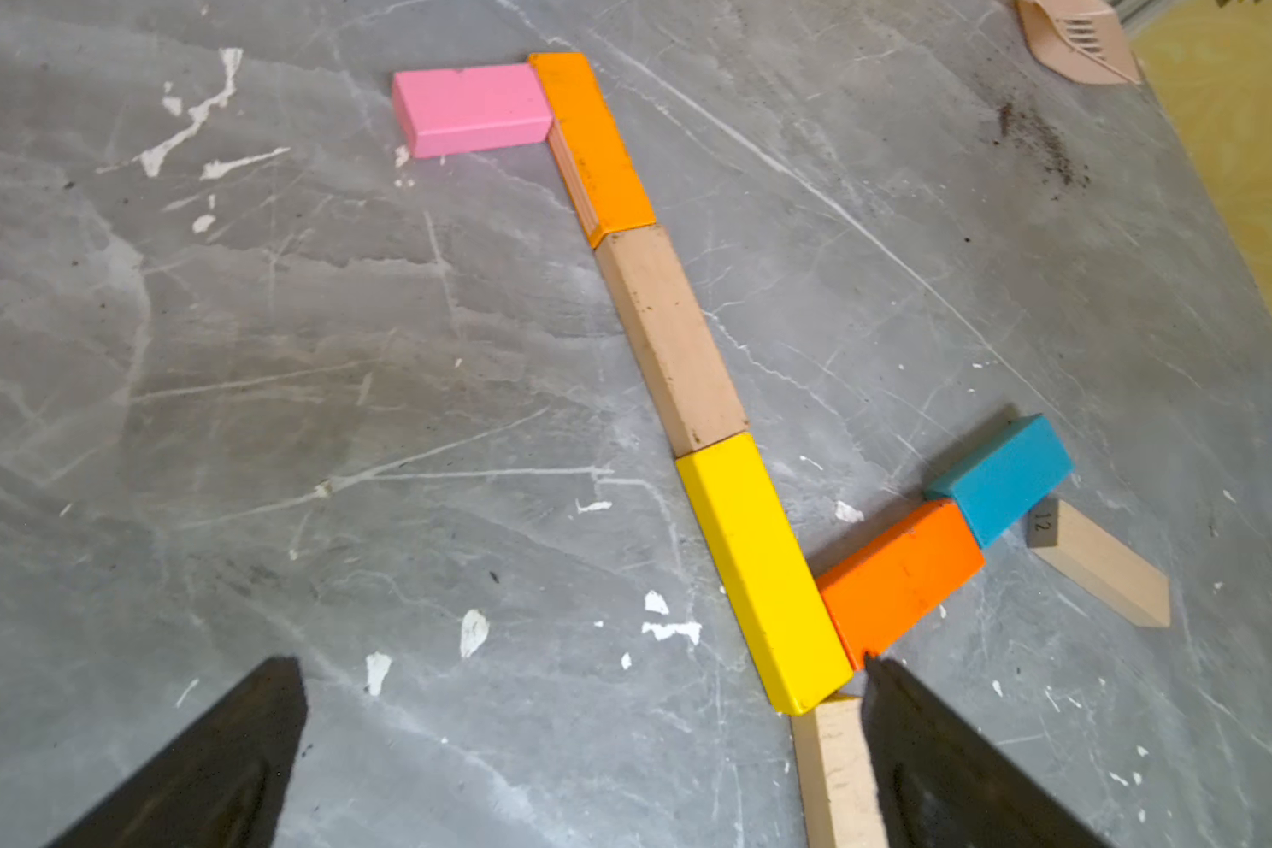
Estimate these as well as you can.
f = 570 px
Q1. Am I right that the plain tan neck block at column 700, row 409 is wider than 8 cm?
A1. No.

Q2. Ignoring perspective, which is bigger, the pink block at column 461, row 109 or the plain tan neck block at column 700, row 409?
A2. plain tan neck block

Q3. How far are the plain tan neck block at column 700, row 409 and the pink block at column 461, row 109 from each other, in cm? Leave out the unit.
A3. 14.5

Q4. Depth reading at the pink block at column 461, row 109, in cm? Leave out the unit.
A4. 22.8

